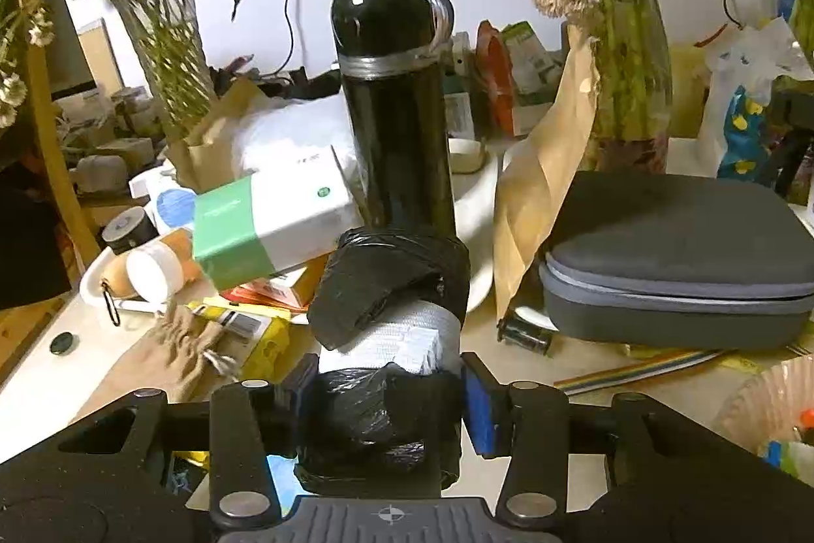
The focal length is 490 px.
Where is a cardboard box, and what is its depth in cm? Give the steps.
Location: (282, 216)
Opposite edges: (193, 252), (349, 191)
Apparent span = √((349 − 193)² + (252 − 191)²) = 168 px
Real span ≈ 13.2 cm
Distance from the camera = focal length × real span ÷ apparent span = 490 × 13.2 ÷ 168 = 38.5 cm
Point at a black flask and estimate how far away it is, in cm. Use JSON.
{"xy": [391, 31], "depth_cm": 26.1}
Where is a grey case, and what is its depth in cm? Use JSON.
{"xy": [666, 261], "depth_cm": 26.9}
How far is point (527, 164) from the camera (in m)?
0.360
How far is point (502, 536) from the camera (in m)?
0.050
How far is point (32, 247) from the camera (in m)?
0.603
